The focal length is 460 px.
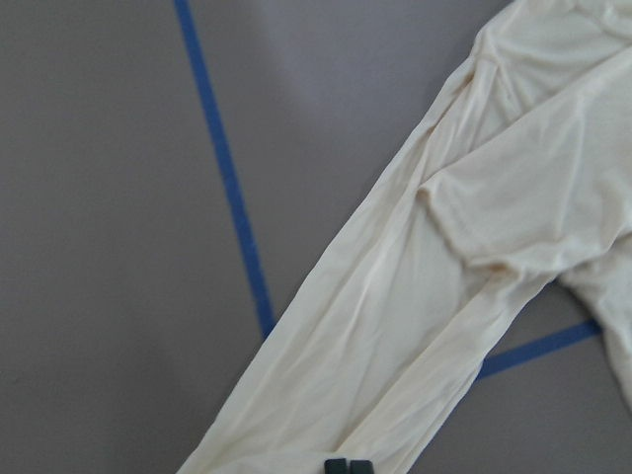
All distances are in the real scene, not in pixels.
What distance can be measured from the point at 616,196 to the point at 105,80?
36.7 centimetres

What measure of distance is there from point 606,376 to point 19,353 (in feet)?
1.165

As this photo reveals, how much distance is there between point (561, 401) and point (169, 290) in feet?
0.819

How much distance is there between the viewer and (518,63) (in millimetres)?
350

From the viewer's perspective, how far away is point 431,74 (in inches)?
13.41

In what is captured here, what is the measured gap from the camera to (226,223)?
29.5 cm

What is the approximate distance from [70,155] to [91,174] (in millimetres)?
19

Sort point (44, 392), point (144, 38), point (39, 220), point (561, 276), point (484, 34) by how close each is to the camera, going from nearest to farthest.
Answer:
1. point (44, 392)
2. point (39, 220)
3. point (561, 276)
4. point (144, 38)
5. point (484, 34)

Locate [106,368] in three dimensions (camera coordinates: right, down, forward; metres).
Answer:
(-0.121, 0.074, 0.264)

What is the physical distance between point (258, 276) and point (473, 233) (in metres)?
0.145

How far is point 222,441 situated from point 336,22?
29.8cm

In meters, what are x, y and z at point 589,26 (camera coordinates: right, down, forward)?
(0.219, -0.172, 0.367)

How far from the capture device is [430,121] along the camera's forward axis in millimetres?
329

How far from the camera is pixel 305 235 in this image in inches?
11.70

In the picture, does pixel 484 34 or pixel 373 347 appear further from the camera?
pixel 484 34

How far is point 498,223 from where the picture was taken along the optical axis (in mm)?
311

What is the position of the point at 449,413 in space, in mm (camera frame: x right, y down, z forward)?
(79, 104, 274)

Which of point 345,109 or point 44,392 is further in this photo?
point 345,109

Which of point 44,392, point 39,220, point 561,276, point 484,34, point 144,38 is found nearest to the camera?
point 44,392

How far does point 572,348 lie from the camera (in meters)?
0.292

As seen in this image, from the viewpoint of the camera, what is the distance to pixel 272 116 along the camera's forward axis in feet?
1.046

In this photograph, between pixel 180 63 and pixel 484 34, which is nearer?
pixel 180 63

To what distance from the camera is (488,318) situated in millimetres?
292
